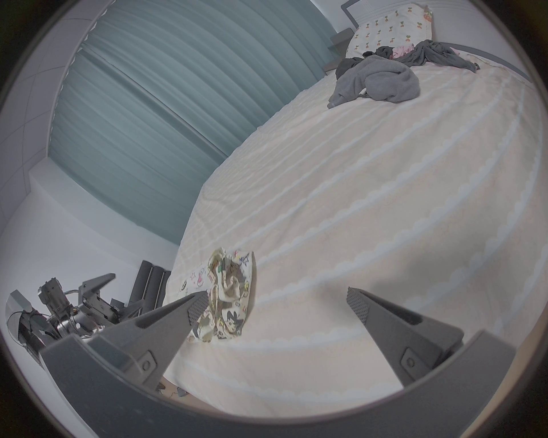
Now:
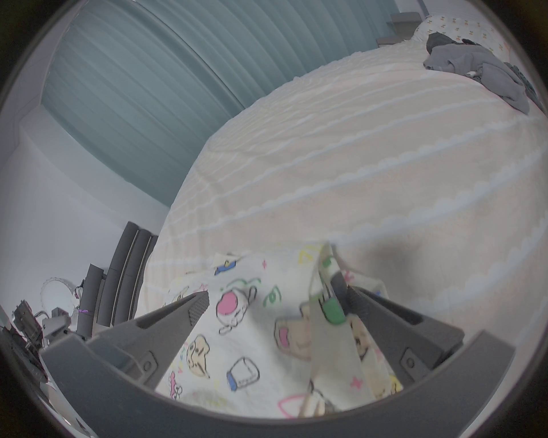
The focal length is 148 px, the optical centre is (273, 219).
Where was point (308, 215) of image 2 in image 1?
[238, 233]
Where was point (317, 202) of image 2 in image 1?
[241, 227]
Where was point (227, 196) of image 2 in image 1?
[213, 230]
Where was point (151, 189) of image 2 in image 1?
[160, 231]
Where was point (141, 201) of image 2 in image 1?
[152, 242]
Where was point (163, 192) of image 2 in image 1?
[173, 233]
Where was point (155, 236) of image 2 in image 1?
[168, 271]
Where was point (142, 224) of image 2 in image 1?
[155, 262]
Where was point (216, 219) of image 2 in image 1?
[208, 243]
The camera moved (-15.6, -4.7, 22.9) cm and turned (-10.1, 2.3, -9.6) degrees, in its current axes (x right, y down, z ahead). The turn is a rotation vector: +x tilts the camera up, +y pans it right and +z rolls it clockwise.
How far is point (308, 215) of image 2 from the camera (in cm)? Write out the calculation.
Same point in image 1: (238, 233)
Lens distortion: small
Without the rotation = (238, 233) rotated by (10.1, -2.3, 9.6) degrees = (232, 200)
Disparity in x = 232 - 308 = -76 px
Pixels from centre = 232 - 273 = -41 px
Depth = (focal length × move right - pixels from centre × move ahead) / disparity = (148 × (-15.6) - (-41) × 22.9) / (-76) = (-2308.8 - (-938.9)) / (-76) = -1369.9 / (-76) = 18.0 cm
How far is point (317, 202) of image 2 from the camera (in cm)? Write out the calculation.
Same point in image 1: (241, 227)
Lens distortion: small
Without the rotation = (241, 227) rotated by (10.1, -2.3, 9.6) degrees = (236, 195)
Disparity in x = 236 - 317 = -81 px
Pixels from centre = 236 - 273 = -37 px
Depth = (focal length × move right - pixels from centre × move ahead) / disparity = (148 × (-15.6) - (-37) × 22.9) / (-81) = (-2308.8 - (-847.3)) / (-81) = -1461.5 / (-81) = 18.0 cm
